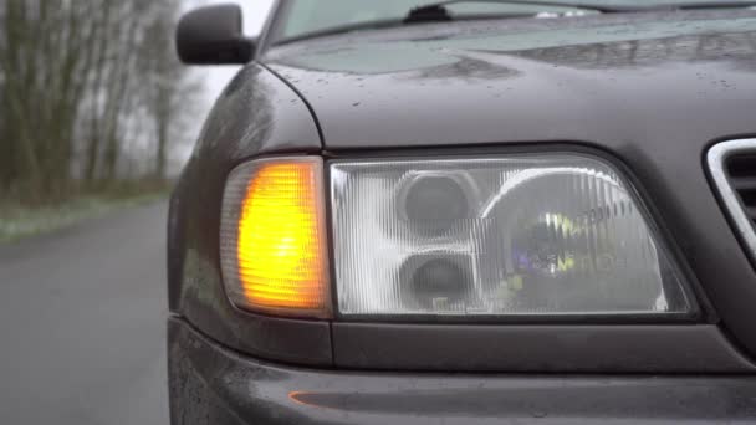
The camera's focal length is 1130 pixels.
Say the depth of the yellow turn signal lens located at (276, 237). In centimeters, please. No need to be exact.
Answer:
126 centimeters.
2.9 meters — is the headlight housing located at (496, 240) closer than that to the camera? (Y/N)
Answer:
Y.
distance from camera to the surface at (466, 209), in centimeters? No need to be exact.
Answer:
124 centimeters.
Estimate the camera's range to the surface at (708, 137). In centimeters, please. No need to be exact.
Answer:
121 centimeters.
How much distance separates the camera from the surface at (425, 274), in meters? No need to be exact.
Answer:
1.23 meters.
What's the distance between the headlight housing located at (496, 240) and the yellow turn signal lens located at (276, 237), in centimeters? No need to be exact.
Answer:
24 centimeters.
